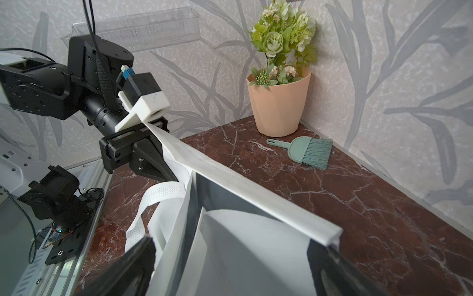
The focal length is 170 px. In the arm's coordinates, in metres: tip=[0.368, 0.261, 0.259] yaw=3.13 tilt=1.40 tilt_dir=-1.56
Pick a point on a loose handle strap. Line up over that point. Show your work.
Loose handle strap: at (158, 191)
Going straight down, the gripper lands: below the image
Error right in the image: about -0.111 m
Error up in the image: about 0.102 m
Image right, in the arm's axes = (cos(yaw), sin(yaw)) = (cos(3.13), sin(3.13)) = (-1.000, 0.012)
Image up, in the arm's axes = (-sin(yaw), cos(yaw)) = (-0.012, -1.000)
Move = error right * image right + error up * image up = -0.111 * (-1.000, 0.012) + 0.102 * (-0.012, -1.000) = (0.110, -0.103) m
Target = tip + move = (0.368, 0.261) + (0.110, -0.103) = (0.478, 0.158) m
Distance to move = sqrt(0.110^2 + (-0.103)^2) = 0.151 m
Lined up before moving (within 0.02 m)? 0.151 >= 0.02, so no
